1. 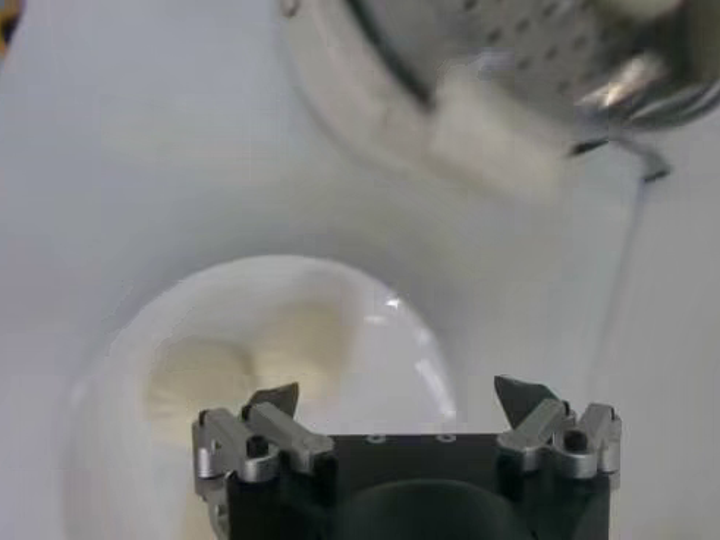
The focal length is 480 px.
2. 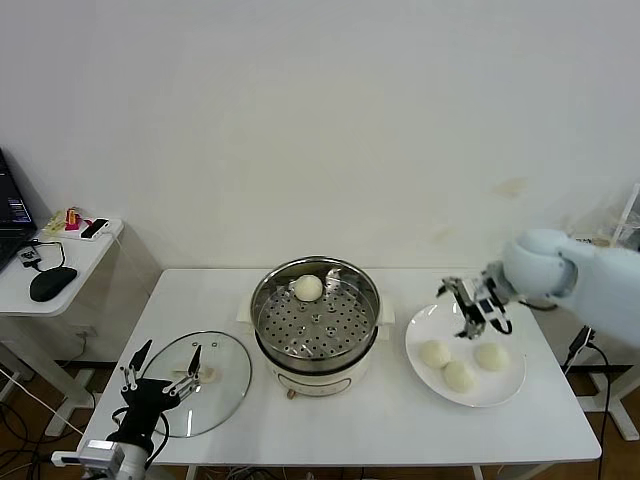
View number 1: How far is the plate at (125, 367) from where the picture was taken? 0.348 meters
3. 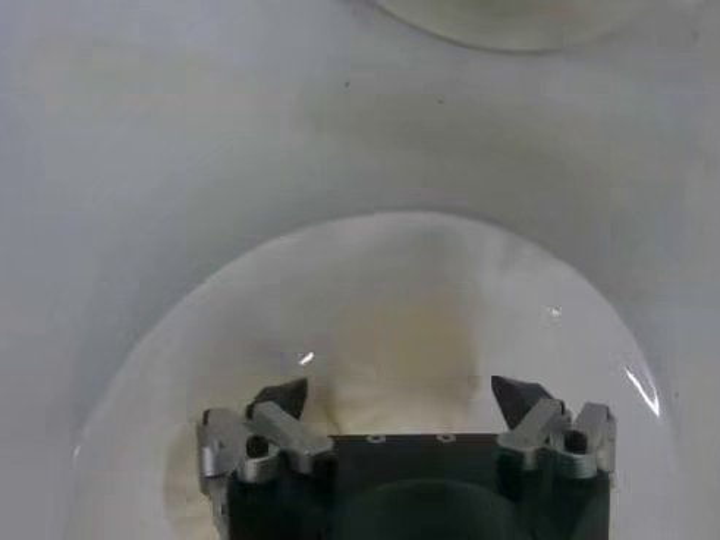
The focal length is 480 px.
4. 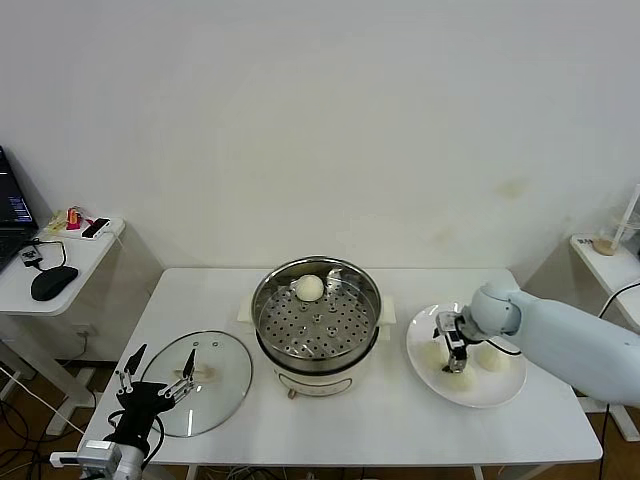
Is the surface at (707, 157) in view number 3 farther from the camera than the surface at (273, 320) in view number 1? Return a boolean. false
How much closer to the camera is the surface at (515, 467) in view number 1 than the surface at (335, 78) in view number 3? 0.105 meters
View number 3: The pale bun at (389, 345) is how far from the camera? 0.244 meters
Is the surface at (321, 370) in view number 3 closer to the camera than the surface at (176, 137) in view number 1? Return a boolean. true
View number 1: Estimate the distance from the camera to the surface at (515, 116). 0.239 meters
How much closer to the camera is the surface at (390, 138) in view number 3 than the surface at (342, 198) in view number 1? 0.164 meters
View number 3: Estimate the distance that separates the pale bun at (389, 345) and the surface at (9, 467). 0.182 meters
